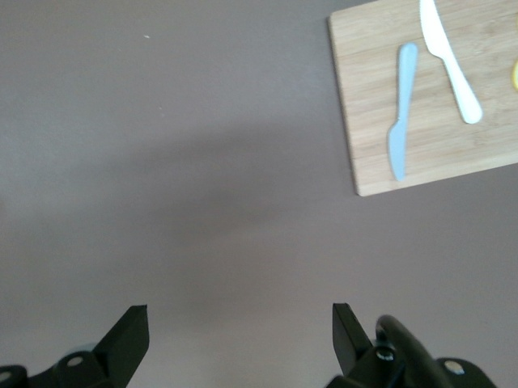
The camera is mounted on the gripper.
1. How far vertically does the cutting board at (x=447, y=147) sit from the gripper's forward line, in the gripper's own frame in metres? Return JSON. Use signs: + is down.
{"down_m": -0.094}
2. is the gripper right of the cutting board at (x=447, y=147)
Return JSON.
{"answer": false}
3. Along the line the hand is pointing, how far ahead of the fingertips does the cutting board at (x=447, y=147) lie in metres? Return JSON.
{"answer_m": 0.268}
